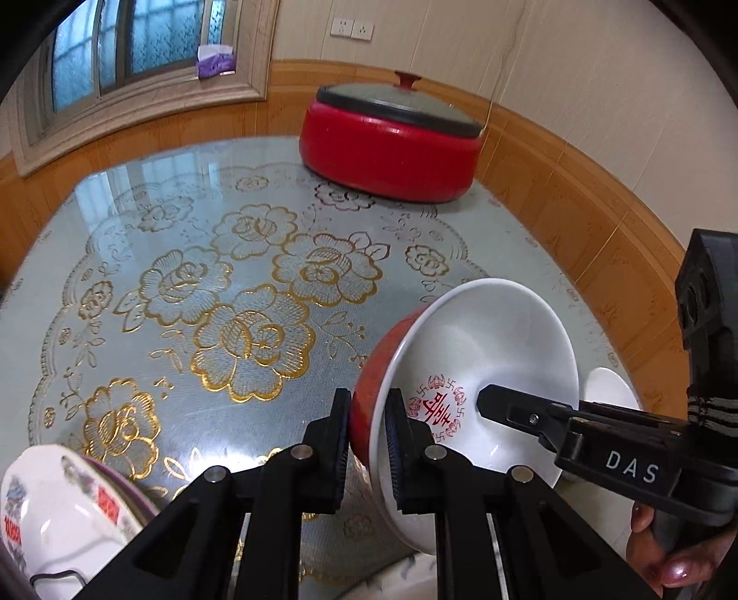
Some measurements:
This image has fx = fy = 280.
Question: Give the depth of point (241, 495) relative to the camera. Measure in cm. Just the number.
Answer: 6.0

Question: please estimate depth for point (454, 377)
Measure in cm. Just the number.
Answer: 14.6

Question: what is distance between point (426, 301) and point (342, 168)
Measure in cm. Just the number.
Answer: 23.9

Question: Give the depth of point (342, 168) relative to the camera. Measure in cm. Just the number.
Answer: 36.9

Question: Can you tell if point (520, 117) is closer to the camera than point (243, 182)? Reply YES or NO.
Answer: NO

Question: Which one is farther, camera-wise: point (426, 301) or point (542, 366)?
Answer: point (426, 301)

